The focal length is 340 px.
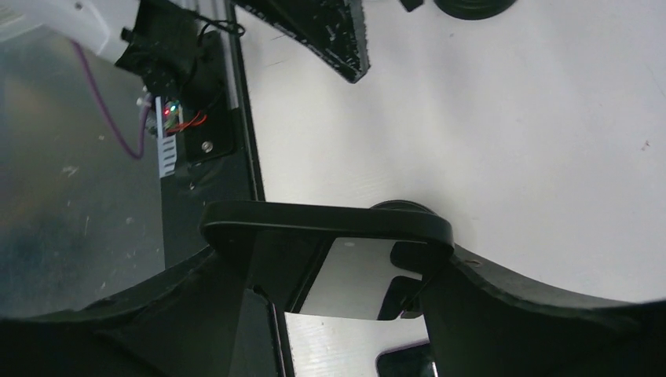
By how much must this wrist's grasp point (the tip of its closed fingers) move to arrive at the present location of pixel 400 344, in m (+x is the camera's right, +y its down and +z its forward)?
(0.070, 0.139, 0.196)

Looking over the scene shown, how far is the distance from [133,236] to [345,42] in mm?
423

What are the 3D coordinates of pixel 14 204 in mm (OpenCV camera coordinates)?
(-490, 20, 516)

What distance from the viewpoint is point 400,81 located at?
1.384 ft

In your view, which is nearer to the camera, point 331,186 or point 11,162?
point 331,186

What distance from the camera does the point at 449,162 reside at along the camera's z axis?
1.257 feet

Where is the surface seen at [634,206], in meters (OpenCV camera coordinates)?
(0.300, 0.016, 0.334)

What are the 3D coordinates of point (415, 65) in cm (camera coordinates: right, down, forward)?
(10.3, -15.8, 42.3)

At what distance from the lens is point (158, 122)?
1.585 feet

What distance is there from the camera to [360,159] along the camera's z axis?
40.6 centimetres

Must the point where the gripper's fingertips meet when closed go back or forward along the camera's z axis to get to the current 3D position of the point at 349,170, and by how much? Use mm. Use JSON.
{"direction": "forward", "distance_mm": 256}

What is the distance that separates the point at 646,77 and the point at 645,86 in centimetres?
1.1

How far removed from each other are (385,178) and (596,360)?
33.7 cm

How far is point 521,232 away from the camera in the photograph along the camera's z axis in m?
0.350

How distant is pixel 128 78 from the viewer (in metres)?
0.523

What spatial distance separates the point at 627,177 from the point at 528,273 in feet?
0.465

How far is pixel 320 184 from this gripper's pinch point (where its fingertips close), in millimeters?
260

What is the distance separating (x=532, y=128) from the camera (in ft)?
1.227

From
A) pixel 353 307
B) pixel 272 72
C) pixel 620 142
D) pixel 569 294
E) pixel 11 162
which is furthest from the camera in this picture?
pixel 11 162

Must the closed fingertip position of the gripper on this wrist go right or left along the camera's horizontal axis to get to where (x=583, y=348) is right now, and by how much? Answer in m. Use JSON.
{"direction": "right", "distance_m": 0.046}

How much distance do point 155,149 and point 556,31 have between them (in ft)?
1.761

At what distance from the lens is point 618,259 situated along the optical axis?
326 millimetres

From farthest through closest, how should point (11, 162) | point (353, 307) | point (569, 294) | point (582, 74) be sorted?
point (11, 162), point (582, 74), point (353, 307), point (569, 294)

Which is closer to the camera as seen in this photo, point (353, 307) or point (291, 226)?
point (291, 226)

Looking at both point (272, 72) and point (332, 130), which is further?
point (272, 72)

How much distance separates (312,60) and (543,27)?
284 millimetres

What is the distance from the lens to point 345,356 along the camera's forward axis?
35.3 centimetres
